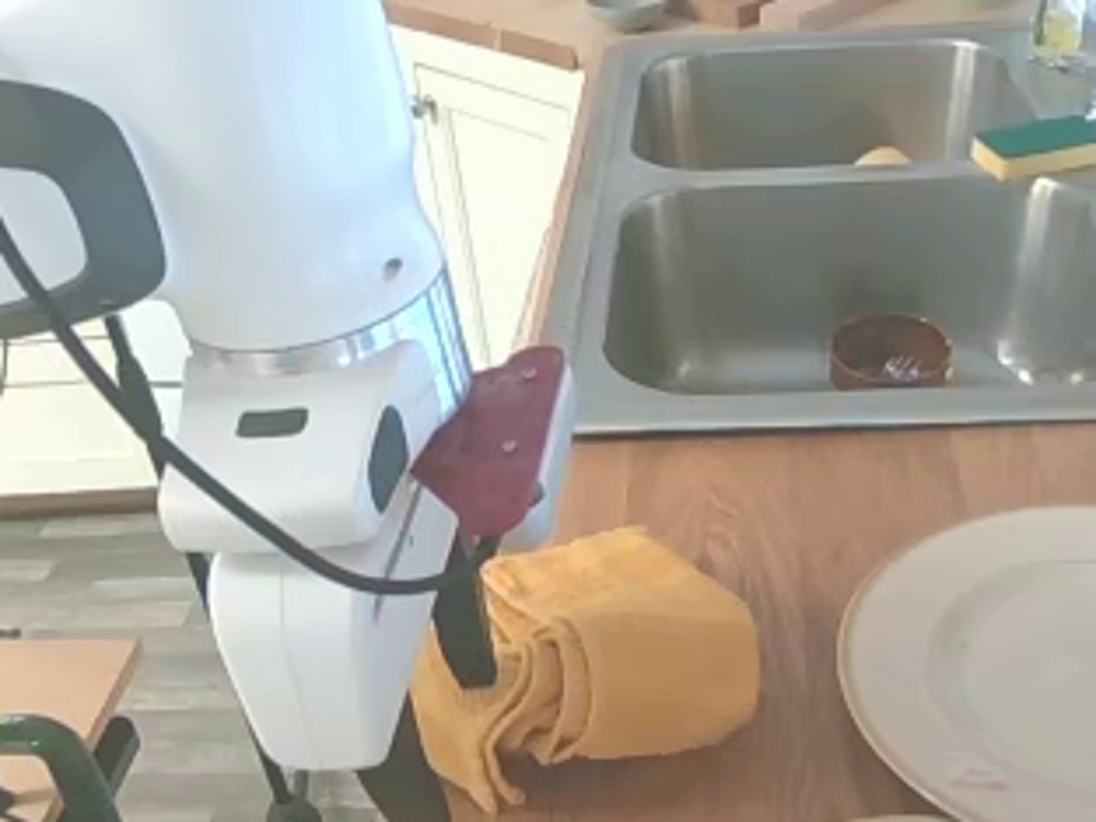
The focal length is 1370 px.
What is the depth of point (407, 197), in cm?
42.0
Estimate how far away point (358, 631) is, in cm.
40.7
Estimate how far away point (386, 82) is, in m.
0.397
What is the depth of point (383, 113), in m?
0.397
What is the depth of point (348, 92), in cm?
38.4
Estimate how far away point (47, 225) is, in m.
0.382
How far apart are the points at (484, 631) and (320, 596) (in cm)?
19.2
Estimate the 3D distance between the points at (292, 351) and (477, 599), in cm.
19.6
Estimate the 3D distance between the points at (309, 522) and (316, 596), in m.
0.024
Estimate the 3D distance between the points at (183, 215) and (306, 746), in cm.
16.6
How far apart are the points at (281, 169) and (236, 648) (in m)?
0.143
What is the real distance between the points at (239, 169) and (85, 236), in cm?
4.7
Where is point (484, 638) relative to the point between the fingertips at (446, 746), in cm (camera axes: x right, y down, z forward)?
1.4, -4.1, 2.2
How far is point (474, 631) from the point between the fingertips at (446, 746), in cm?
4.9
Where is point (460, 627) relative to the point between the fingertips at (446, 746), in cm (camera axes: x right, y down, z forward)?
0.4, -4.6, 1.7
